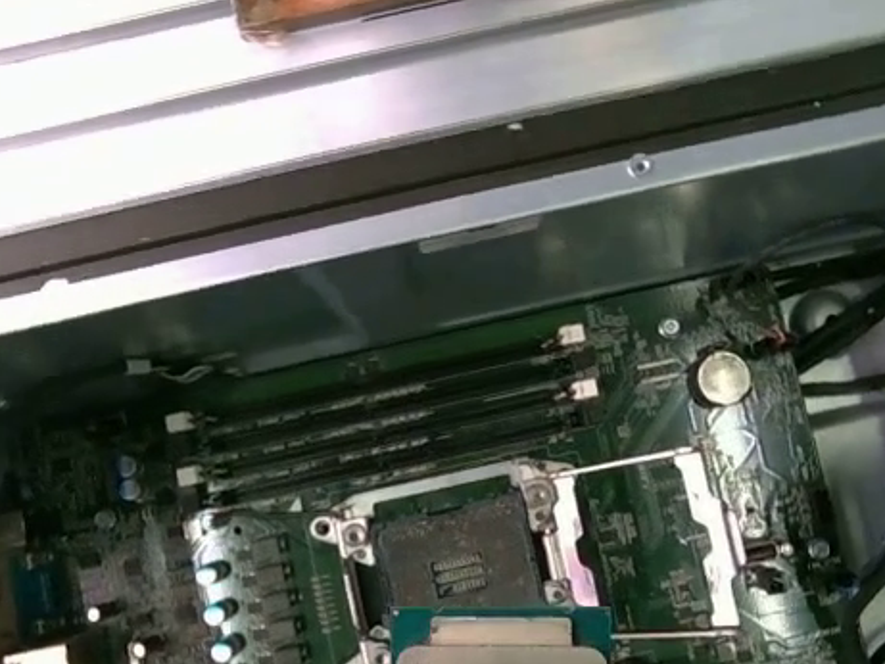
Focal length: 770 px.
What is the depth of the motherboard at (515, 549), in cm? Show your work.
Physical size ≈ 31.0 cm
Edges: (11, 569), (836, 537)
Size in pixels = √((836 - 11)² + (569 - 537)²) = 826 px
Depth = focal length · physical size / size in pixels = 770 · 31.0 / 826 = 28.9 cm
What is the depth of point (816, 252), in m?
0.296
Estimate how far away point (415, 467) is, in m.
0.290
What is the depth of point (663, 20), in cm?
32.2
